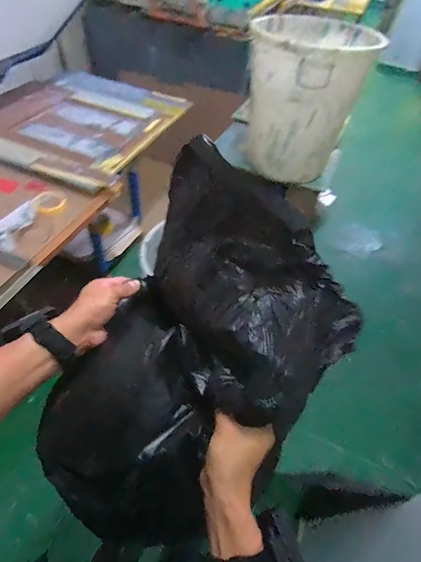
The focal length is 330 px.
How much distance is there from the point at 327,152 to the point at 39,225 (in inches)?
49.58

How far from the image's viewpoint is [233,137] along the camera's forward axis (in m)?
1.840

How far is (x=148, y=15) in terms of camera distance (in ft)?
7.176

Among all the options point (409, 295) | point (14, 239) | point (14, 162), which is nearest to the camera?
point (14, 239)

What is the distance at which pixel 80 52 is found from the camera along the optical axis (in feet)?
7.538

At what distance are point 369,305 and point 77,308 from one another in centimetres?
194.3

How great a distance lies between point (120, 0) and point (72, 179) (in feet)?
5.600

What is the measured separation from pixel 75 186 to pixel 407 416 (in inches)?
74.59

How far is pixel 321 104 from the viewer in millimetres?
1265

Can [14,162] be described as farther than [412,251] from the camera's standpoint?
No

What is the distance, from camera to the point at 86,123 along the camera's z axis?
1.443 m

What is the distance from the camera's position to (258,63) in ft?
4.179

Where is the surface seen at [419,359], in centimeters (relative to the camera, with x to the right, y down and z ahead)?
(112.1, 42.2, 174.8)

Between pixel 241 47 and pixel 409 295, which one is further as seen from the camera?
pixel 241 47

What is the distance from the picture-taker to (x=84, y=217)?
1087 millimetres

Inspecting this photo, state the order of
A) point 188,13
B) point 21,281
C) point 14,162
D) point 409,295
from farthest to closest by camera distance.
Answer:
point 188,13
point 409,295
point 14,162
point 21,281

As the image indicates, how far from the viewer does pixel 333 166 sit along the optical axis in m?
1.666

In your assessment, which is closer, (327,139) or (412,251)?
(327,139)

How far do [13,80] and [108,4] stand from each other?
94.3cm

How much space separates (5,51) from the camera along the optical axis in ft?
4.459

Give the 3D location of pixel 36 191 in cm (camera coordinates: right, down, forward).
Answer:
(-62.1, -31.8, 116.2)

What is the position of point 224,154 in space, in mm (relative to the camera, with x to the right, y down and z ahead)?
(83, -735, 1895)

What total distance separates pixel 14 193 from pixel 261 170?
3.559 ft
